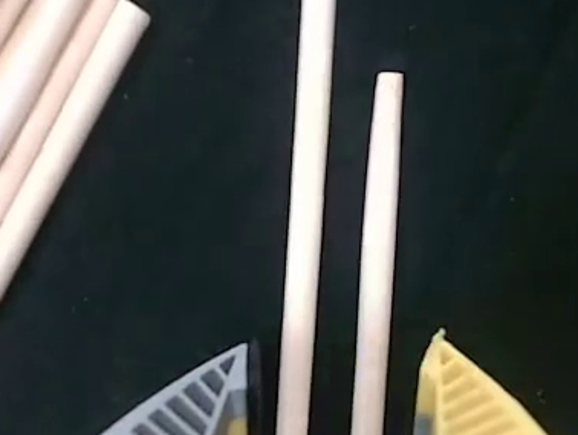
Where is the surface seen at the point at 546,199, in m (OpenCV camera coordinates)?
(0.052, -0.003, 0.140)

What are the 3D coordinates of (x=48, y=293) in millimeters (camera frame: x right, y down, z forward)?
(-49, 15, 140)

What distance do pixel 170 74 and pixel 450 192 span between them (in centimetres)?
6.0

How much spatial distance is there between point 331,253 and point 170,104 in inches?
1.70

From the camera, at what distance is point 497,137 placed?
0.138 metres

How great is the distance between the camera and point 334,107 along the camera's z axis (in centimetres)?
13.8

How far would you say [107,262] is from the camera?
140 millimetres

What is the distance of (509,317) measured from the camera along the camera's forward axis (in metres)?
0.142

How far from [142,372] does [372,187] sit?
60 millimetres

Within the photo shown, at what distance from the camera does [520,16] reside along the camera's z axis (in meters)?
0.137

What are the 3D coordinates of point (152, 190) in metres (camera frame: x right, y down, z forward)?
(-0.027, -0.005, 0.139)

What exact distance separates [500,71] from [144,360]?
0.092 m

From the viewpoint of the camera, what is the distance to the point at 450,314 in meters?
0.141

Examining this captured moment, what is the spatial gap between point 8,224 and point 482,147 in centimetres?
9.5

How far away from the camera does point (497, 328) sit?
142mm

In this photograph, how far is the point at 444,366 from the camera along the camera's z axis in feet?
0.398

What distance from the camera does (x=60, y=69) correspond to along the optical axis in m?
0.138

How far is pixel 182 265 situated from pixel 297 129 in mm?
36
